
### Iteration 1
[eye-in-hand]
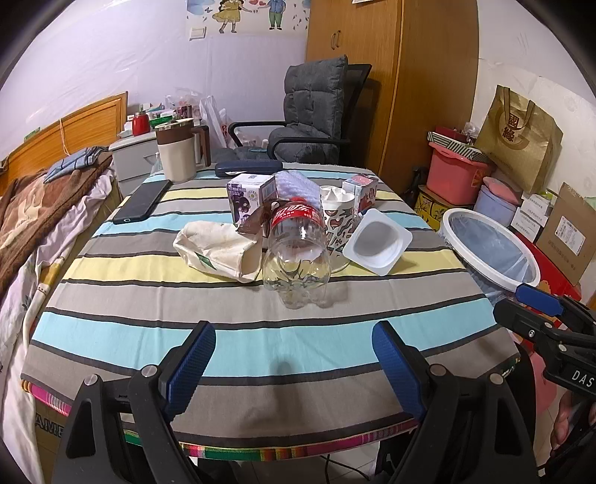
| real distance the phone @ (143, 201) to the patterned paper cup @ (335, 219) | 35 cm |
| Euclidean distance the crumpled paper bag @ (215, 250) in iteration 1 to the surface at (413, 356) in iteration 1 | 21 cm |

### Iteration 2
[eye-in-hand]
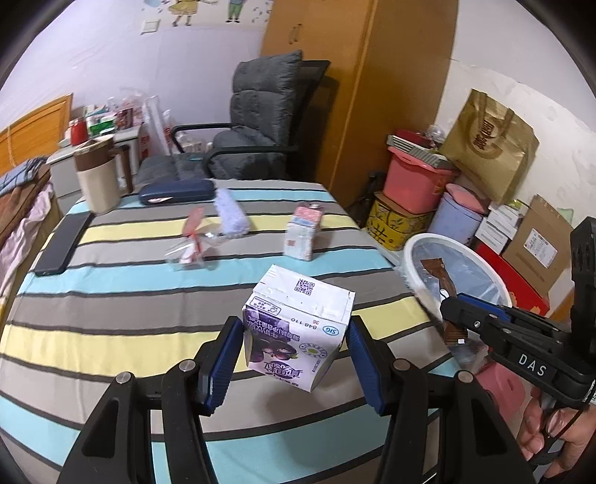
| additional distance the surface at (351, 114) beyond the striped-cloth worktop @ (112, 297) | 39 cm |
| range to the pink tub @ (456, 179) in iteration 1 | 67 cm |

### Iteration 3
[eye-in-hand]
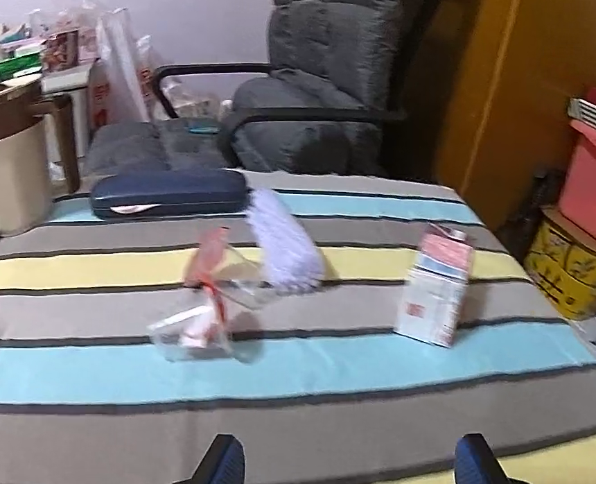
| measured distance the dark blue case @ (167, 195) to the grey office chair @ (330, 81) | 39 cm |
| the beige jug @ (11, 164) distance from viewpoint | 31 cm |
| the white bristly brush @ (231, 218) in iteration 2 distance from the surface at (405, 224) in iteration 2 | 70 cm |
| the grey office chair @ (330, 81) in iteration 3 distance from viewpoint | 65 cm |

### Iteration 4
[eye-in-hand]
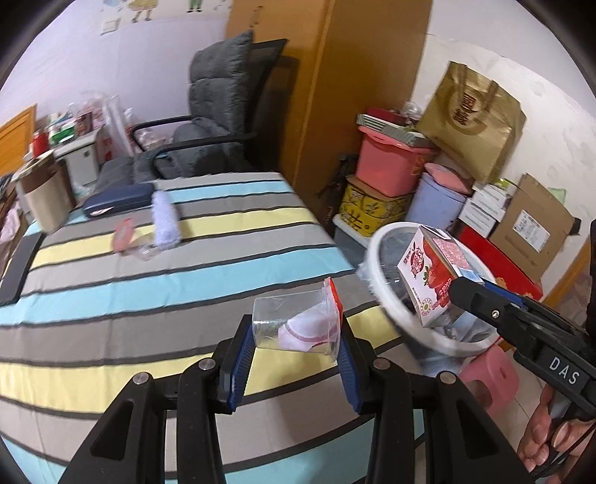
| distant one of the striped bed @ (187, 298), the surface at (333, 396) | the striped bed @ (187, 298) |
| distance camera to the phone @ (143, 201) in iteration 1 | 35 cm |
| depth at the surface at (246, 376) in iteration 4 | 9 cm |
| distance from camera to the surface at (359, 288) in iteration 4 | 26 cm |
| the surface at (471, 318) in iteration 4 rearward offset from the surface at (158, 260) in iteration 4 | 5 cm |
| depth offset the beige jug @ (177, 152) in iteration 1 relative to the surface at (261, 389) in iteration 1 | 24 cm |
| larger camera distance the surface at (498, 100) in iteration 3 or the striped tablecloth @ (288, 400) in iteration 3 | the surface at (498, 100) in iteration 3 |
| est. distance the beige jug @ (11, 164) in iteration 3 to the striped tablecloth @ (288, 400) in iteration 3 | 31 cm |
